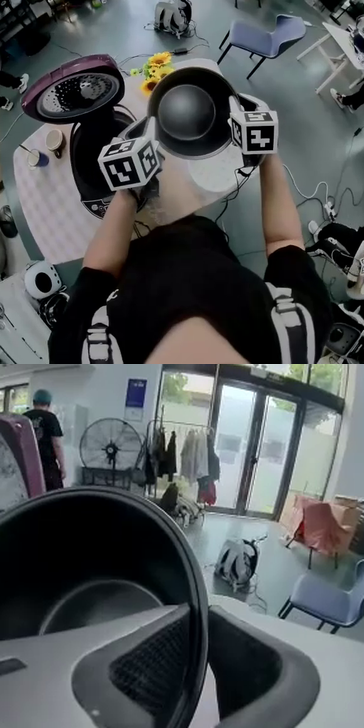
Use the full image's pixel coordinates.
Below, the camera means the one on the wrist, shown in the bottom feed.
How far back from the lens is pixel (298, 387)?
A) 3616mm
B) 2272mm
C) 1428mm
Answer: B
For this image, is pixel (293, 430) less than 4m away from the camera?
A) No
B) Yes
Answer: B
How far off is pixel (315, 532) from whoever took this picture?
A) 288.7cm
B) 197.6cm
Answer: B
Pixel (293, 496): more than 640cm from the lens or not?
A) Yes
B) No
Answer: B
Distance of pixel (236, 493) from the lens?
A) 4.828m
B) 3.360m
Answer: B
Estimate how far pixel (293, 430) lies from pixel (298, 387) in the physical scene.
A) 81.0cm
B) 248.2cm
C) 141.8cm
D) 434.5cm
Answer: A
